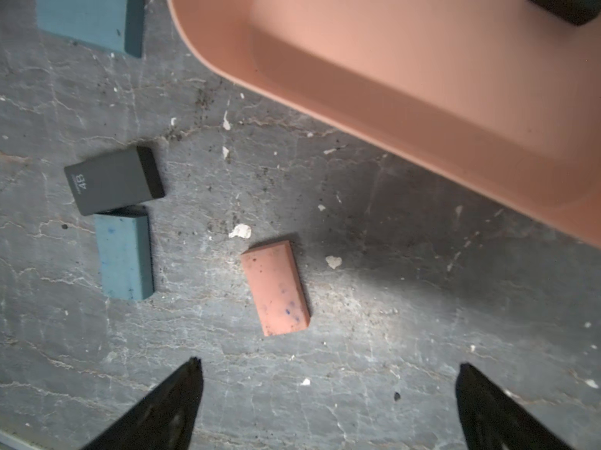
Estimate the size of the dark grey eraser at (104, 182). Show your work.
Actual size ~ 4.7 cm
Edges: (72, 191), (157, 169)
Apparent size = sqrt((157 - 72)**2 + (191 - 169)**2) = 88 px
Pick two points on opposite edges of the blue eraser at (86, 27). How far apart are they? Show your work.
Actual size ~ 4.8 cm
Edges: (38, 27), (142, 27)
Apparent size = 142 - 38 = 104 px
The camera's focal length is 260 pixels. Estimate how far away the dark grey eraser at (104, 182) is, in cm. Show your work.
Depth = focal length * actual size / apparent size = 260 * 4.7 / 88 = 13.9 cm
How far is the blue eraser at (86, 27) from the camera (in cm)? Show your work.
Depth = focal length * actual size / apparent size = 260 * 4.8 / 104 = 12.0 cm
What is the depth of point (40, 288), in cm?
16.2
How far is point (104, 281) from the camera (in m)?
0.14
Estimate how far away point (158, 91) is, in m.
0.13
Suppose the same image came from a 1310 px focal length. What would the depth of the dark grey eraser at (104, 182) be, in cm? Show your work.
Depth = focal length * actual size / apparent size = 1310 * 4.7 / 88 = 70.0 cm
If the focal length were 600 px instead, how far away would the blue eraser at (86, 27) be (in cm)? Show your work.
Depth = focal length * actual size / apparent size = 600 * 4.8 / 104 = 27.7 cm
